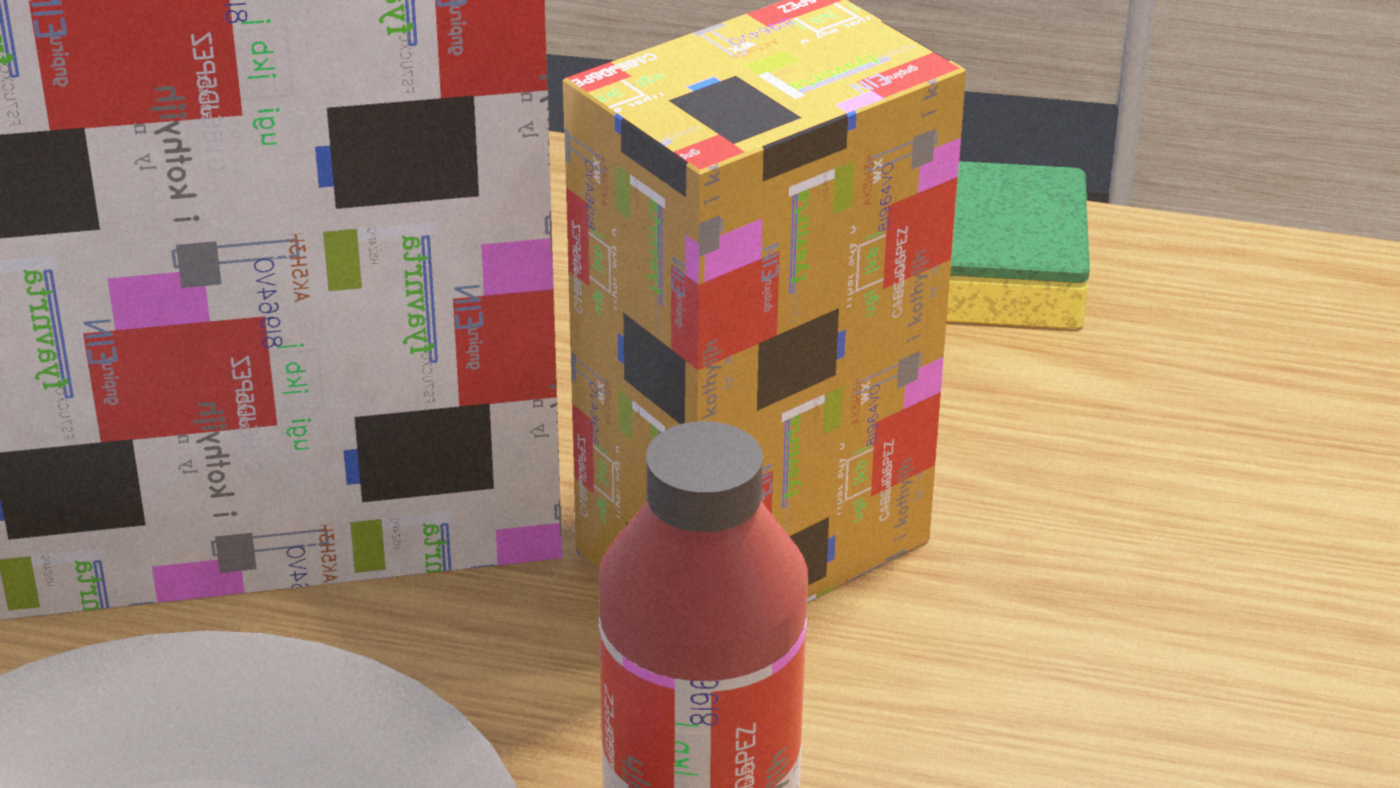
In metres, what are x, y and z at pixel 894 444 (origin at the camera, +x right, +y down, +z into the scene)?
(0.061, 0.016, 0.801)

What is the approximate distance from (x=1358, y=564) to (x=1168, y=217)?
212mm

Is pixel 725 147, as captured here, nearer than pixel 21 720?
Yes

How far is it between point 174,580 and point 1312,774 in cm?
35.2

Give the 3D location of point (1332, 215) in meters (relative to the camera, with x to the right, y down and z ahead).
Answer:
(0.623, -0.176, 2.531)

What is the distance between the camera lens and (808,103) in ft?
2.356

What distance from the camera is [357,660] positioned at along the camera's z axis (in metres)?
0.756

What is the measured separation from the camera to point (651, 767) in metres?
0.693

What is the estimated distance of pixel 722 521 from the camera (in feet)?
2.153

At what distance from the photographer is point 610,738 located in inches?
27.69

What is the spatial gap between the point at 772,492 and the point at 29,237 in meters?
0.229

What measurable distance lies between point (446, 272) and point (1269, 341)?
0.332 metres

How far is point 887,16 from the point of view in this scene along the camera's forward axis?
2860 mm

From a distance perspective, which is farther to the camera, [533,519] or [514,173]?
[533,519]

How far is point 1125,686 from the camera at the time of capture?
2.570ft

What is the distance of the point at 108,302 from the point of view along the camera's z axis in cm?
74.3

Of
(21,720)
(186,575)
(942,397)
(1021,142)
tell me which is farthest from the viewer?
(1021,142)
